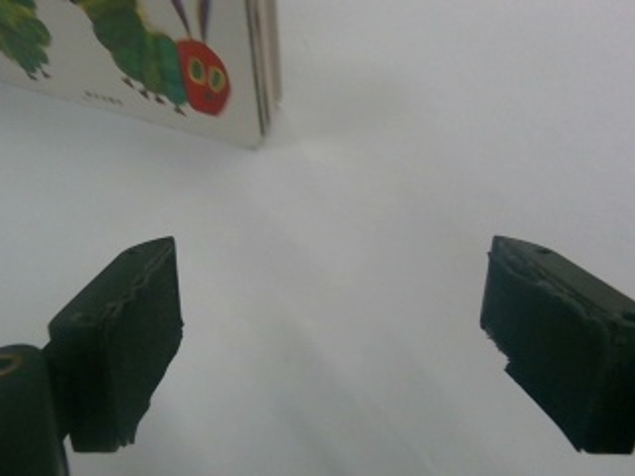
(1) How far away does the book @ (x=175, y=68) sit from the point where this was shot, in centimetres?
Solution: 21 centimetres
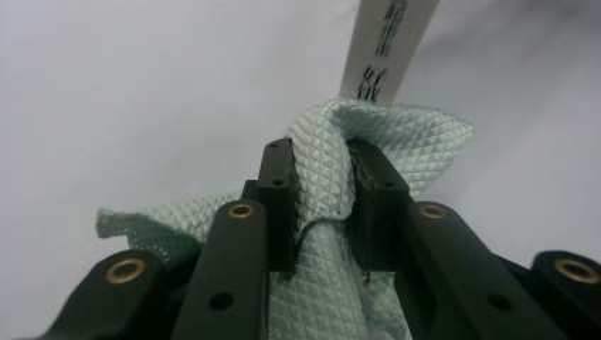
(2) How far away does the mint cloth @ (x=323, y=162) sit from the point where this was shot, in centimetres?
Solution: 9 centimetres
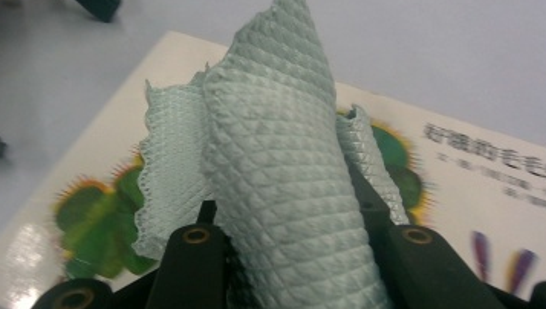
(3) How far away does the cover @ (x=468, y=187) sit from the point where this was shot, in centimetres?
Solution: 12 centimetres
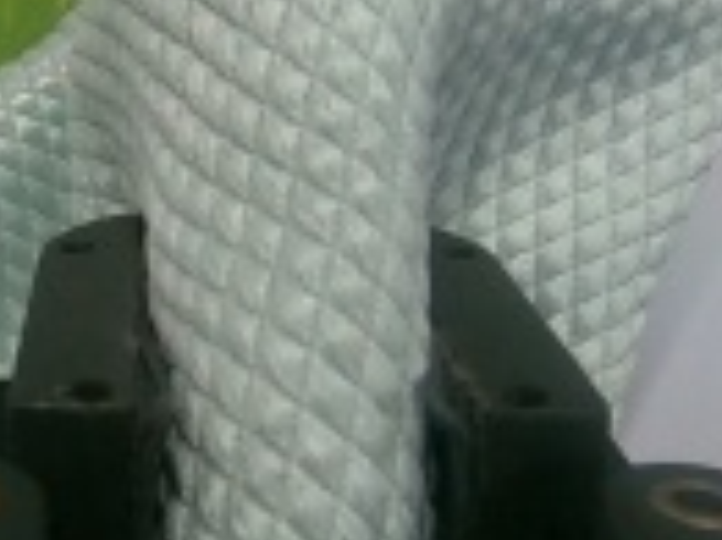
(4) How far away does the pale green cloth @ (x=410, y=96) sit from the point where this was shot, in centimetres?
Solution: 9 centimetres
